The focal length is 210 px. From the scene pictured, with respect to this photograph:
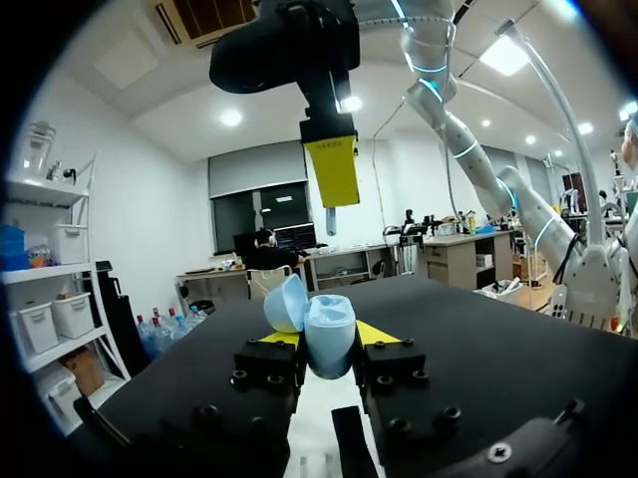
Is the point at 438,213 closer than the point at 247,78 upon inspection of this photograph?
No

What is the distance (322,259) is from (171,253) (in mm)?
2007

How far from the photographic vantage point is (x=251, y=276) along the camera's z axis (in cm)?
178.6

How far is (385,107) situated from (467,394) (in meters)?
2.76

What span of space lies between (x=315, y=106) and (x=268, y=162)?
10.424 feet

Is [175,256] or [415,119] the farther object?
[415,119]

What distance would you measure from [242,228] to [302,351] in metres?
3.15

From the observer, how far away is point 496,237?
1.65 metres

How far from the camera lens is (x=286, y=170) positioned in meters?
2.94

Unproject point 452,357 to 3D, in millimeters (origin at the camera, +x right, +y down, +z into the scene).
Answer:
(159, 147, 208)

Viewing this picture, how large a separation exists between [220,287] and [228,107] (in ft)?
7.46

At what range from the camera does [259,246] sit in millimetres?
1909

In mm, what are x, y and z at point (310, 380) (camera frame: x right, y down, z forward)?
(-22, 165, 212)

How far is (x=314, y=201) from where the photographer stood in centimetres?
295.9

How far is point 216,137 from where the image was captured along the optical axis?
88.66 inches

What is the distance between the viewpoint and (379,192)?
9.791 ft

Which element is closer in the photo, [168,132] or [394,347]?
[394,347]

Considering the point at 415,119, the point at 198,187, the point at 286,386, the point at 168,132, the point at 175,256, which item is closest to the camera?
the point at 286,386

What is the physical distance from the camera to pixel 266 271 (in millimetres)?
1787

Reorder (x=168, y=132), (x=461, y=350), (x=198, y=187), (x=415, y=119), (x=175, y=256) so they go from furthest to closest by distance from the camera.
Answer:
1. (x=198, y=187)
2. (x=415, y=119)
3. (x=175, y=256)
4. (x=168, y=132)
5. (x=461, y=350)

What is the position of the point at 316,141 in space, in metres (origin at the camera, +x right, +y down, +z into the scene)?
(-0.006, -0.049, 0.094)

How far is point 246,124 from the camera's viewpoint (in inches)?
85.32

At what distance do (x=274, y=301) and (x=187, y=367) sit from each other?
0.970 ft
